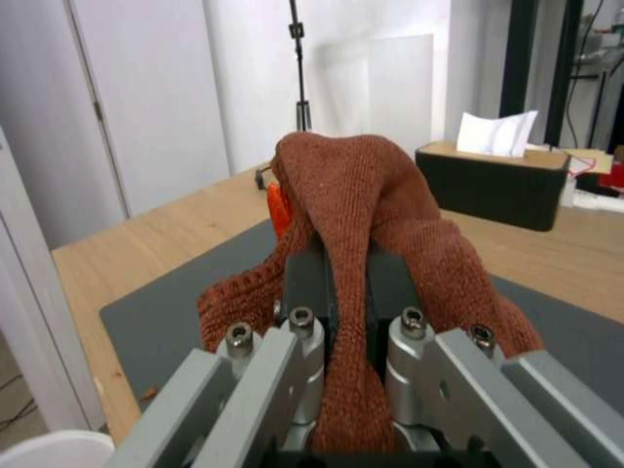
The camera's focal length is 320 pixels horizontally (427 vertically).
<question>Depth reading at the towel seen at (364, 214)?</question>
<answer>12.1 centimeters</answer>
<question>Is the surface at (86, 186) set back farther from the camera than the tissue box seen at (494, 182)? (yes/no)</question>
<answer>yes</answer>
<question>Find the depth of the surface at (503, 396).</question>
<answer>6.4 centimeters</answer>
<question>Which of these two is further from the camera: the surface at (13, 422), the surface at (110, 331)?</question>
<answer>the surface at (13, 422)</answer>
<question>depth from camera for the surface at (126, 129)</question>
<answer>101.2 centimeters</answer>
